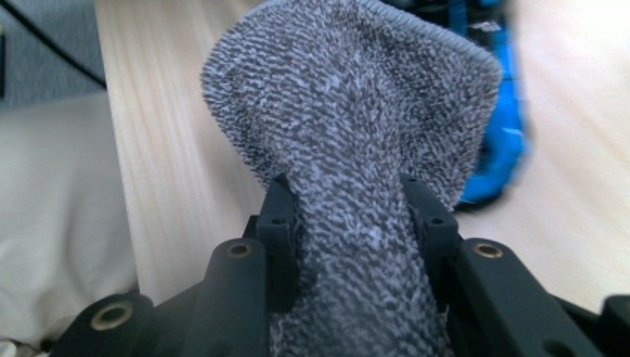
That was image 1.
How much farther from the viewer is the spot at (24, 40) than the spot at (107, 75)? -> 91.0 cm.
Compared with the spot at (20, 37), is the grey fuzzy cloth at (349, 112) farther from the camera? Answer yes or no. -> No.
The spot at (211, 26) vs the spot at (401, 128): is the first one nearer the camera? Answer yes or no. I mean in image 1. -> No.
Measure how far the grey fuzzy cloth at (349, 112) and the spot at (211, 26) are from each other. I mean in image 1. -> 15.7 cm.
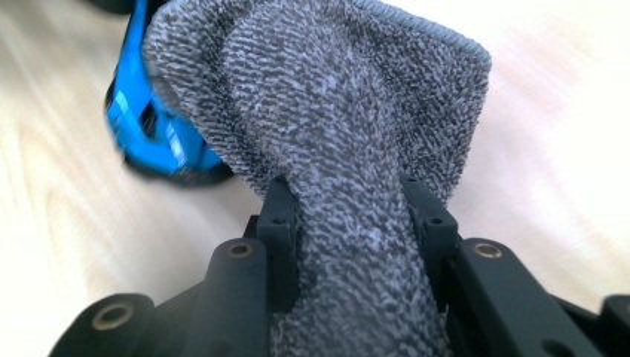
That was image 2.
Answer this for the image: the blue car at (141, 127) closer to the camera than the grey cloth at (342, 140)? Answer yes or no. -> No.
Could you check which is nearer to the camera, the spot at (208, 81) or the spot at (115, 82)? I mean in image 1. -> The spot at (208, 81).
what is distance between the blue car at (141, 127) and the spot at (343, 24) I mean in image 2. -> 9.0 cm.
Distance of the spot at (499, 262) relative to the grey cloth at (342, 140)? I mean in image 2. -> 4.4 cm.
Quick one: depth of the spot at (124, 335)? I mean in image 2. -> 5.1 cm.
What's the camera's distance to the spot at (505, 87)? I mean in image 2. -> 17.1 cm.
